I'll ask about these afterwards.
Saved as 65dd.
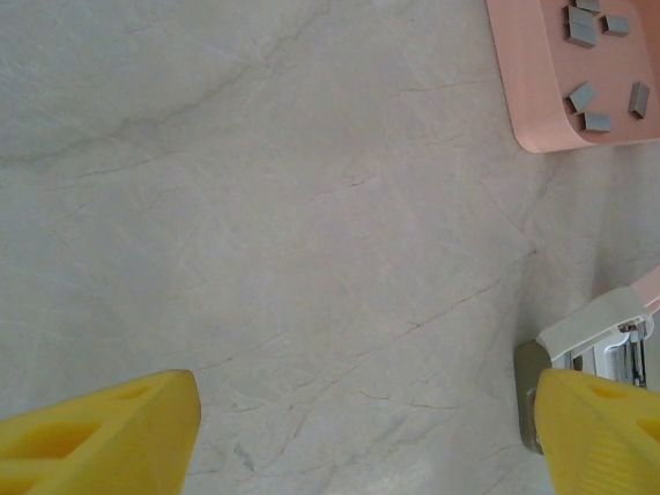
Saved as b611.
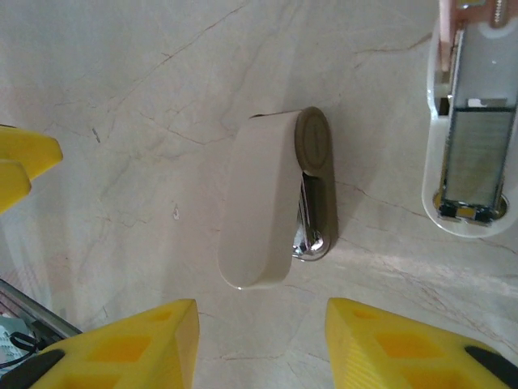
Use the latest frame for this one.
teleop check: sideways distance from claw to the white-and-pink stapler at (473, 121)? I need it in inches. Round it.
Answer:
2 to the right
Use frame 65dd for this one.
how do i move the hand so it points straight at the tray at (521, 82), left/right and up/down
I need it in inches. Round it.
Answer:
4 to the right; 1 up
